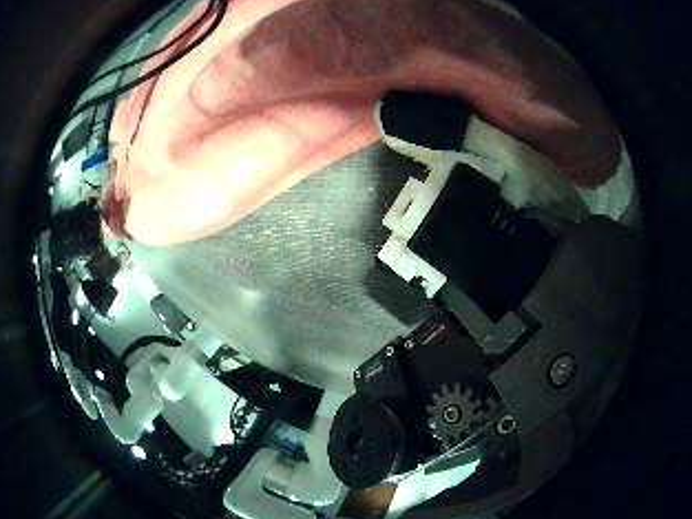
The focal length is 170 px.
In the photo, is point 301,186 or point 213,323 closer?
point 301,186

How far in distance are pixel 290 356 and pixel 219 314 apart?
0.395 feet

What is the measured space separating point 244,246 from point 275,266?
0.028m

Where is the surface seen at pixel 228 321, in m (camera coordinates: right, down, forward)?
(-0.165, 0.090, 0.197)

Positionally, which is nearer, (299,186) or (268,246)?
(299,186)

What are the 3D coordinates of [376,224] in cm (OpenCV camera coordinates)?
(1.4, -1.6, 7.4)

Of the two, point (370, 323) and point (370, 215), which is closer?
point (370, 215)

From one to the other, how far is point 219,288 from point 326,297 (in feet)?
0.431

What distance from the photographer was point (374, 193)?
0.067m

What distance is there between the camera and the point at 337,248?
0.086 metres

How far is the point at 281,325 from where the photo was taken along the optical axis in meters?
0.148

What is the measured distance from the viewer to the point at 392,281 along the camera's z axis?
0.290 ft

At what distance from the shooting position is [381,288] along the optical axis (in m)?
0.093

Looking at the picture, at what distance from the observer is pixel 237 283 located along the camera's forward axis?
0.441 feet

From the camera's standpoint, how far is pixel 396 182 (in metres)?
0.062

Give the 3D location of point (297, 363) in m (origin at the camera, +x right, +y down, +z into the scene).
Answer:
(-0.063, 0.139, 0.195)

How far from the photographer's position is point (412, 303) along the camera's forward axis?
9.3cm

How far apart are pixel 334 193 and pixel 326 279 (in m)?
0.051

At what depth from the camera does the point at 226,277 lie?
13.5 cm

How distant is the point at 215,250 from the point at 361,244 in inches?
4.99

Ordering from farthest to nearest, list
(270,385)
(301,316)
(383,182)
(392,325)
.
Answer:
(270,385)
(301,316)
(392,325)
(383,182)

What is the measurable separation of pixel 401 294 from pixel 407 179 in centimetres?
6.1

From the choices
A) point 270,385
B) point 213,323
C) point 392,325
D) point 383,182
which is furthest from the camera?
point 270,385
